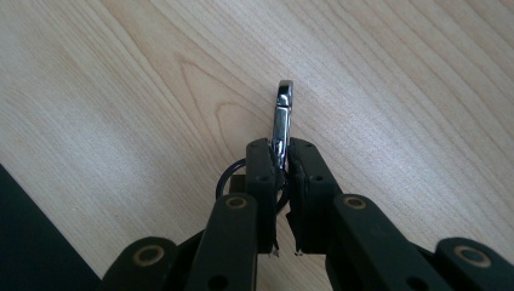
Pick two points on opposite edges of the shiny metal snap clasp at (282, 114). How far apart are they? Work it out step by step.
Physical size ≈ 3.1 cm
Edges: (277, 165), (286, 80)
Size in the image = √((286 − 277)² + (165 − 80)²) = 85 px
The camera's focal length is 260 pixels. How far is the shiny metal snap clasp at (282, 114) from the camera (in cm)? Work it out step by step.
Distance from the camera = focal length × physical size / size in the image = 260 × 3.1 / 85 = 9.5 cm
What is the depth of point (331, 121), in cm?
12.6
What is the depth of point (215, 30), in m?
0.128
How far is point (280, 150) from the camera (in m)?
0.097
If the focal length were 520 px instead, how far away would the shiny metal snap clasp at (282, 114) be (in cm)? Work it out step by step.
Distance from the camera = focal length × physical size / size in the image = 520 × 3.1 / 85 = 19.0 cm
